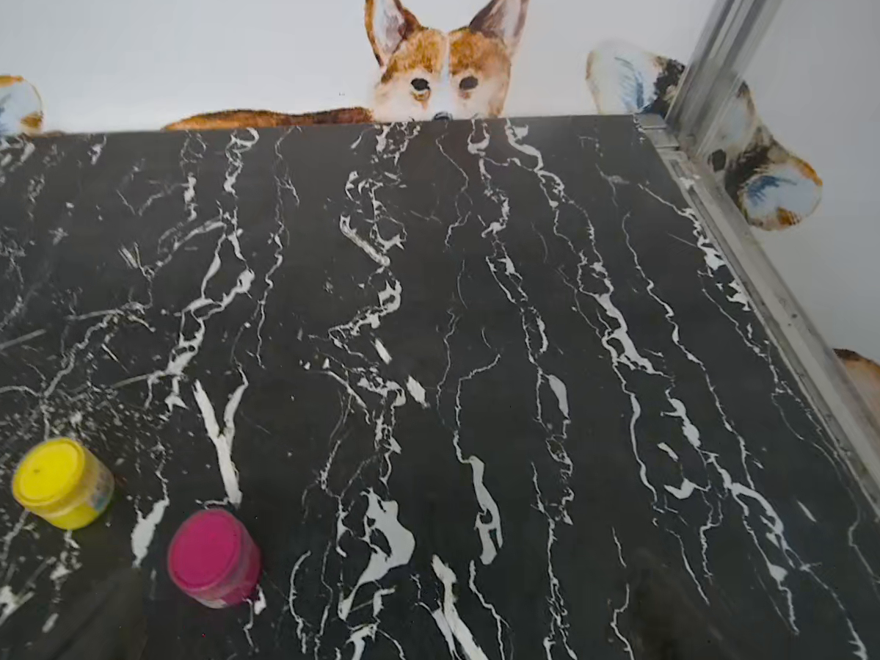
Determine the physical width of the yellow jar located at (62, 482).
about 0.045 m

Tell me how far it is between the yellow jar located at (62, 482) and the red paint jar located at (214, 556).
about 0.087 m

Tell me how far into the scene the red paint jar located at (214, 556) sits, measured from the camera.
about 0.214 m

